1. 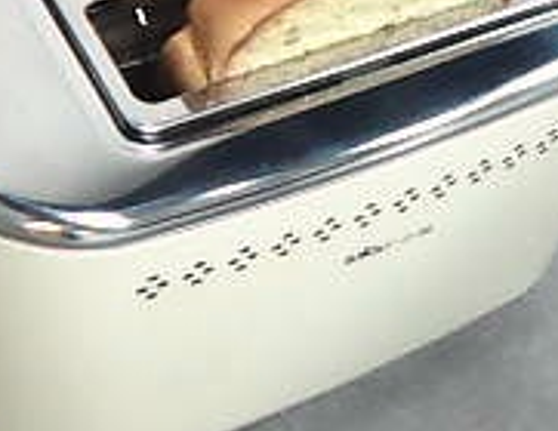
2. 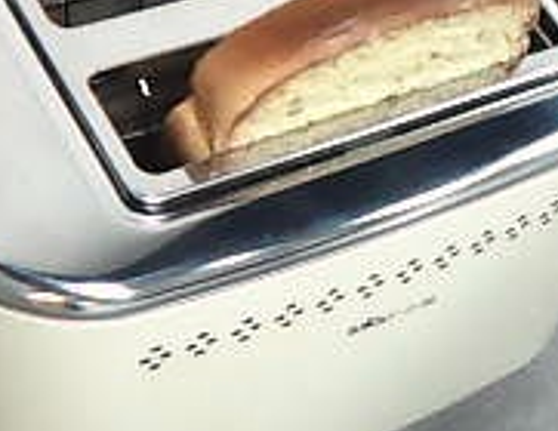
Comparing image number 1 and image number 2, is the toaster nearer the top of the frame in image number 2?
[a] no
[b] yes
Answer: [a] no
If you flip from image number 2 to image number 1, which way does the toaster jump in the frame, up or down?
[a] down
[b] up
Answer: [b] up
